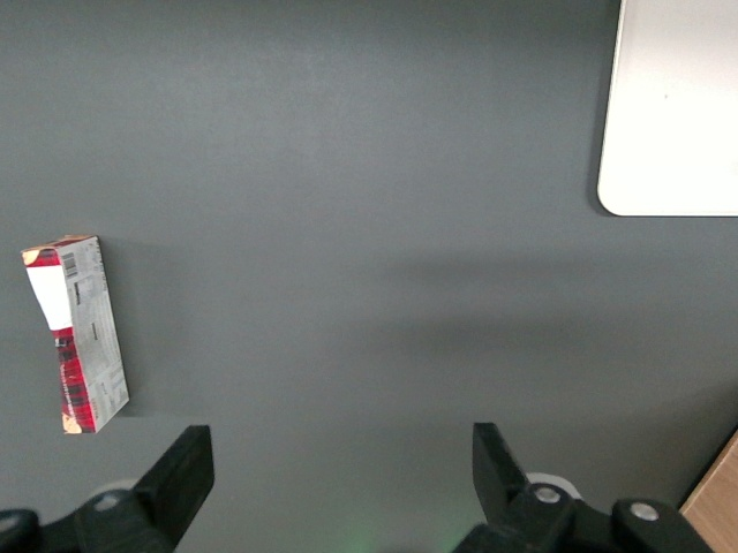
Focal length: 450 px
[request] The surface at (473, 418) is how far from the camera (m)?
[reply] Maybe 0.633m.
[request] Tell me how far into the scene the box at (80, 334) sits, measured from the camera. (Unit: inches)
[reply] 21.0in, roughly.
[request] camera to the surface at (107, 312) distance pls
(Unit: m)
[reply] Its depth is about 0.587m.
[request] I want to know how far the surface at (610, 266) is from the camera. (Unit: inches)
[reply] Somewhere near 22.3in.
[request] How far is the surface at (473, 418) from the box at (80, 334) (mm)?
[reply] Best guess: 520mm.
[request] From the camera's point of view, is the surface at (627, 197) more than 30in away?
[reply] No.
